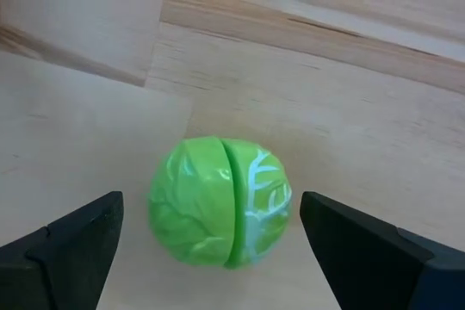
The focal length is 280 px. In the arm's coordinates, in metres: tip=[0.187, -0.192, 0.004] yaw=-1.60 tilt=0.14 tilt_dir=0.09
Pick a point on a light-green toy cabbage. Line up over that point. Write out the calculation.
Light-green toy cabbage: at (222, 202)
Where the gripper would land: (219, 206)
Error right in the image ≈ 0.000 m
Error up in the image ≈ 0.008 m
Image right, in the arm's axes = (cos(yaw), sin(yaw)) = (cos(-1.60), sin(-1.60)) = (-0.029, -1.000)
Image up, in the arm's axes = (-sin(yaw), cos(yaw)) = (1.000, -0.029)
Move = error right × image right + error up × image up = 0.000 × (-0.029, -1.000) + 0.008 × (1.000, -0.029) = (0.008, 0.000) m
Target = tip + move = (0.187, -0.192) + (0.008, 0.000) = (0.195, -0.192) m
Length of the move = √(0.008² + 0.000²) = 0.008 m
Lined up before the move (within 0.02 m)? 0.008 < 0.02, so yes
